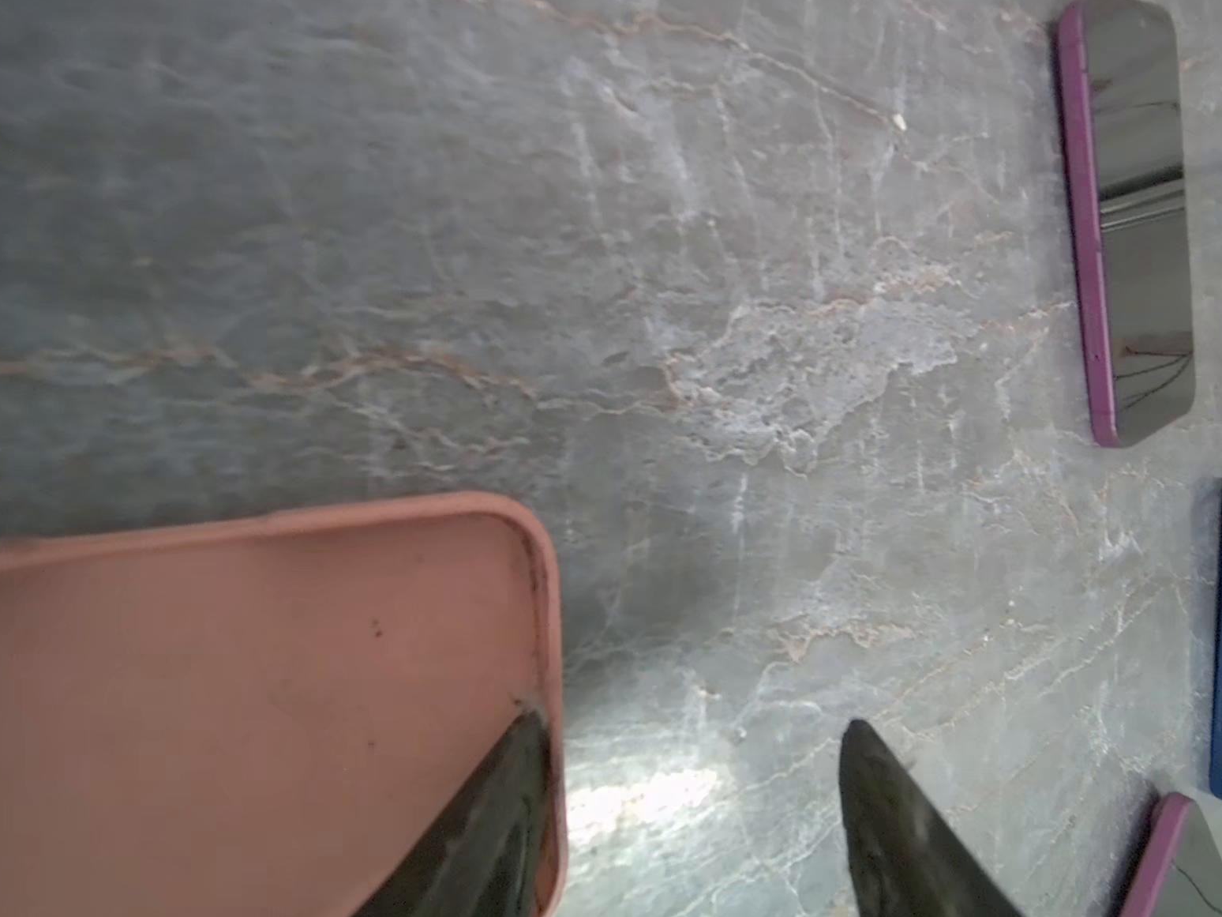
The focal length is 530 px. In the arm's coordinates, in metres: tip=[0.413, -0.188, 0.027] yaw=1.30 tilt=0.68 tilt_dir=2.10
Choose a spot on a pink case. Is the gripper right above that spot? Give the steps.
Pink case: pixel (240, 670)
Going straight down, the gripper lands at: (644, 706)
Offset right in the picture: about -0.065 m
Offset up in the picture: about 0.019 m
Picture right, in the arm's axes = (cos(yaw), sin(yaw)) = (cos(1.30), sin(1.30)) = (0.267, 0.964)
Picture up, in the arm's axes = (-sin(yaw), cos(yaw)) = (-0.964, 0.267)
Move = offset right * picture right + offset up * picture up = -0.065 * (0.267, 0.964) + 0.019 * (-0.964, 0.267) = (-0.036, -0.058) m
New position = tip + move = (0.413, -0.188) + (-0.036, -0.058) = (0.377, -0.246) m
Length of the move = sqrt((-0.036)^2 + (-0.058)^2) = 0.068 m
Lined up (within 0.02 m)? 0.068 >= 0.02, so no
